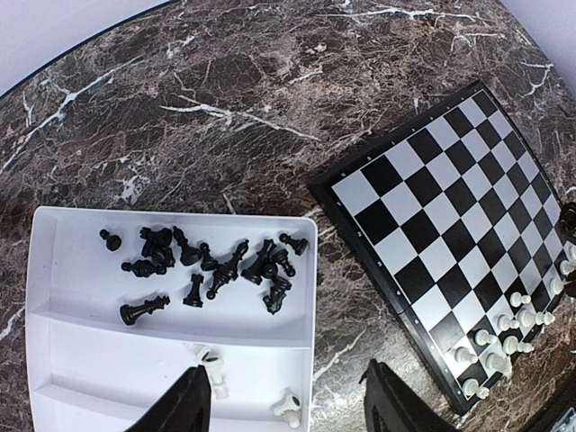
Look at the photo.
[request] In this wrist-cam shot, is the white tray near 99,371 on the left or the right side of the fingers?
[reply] left
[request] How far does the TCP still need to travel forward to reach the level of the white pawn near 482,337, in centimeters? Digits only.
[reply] 11.0
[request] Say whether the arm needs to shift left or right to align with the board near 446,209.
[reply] right
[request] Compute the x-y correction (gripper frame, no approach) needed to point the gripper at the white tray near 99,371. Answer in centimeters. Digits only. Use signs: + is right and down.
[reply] -17.6, 14.3
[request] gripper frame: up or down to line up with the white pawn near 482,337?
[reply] down
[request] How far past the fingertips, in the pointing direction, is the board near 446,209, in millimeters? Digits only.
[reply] 190
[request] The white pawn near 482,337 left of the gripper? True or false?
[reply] False.
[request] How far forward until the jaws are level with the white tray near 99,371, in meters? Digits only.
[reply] 0.092
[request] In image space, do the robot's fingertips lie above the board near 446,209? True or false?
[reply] False.
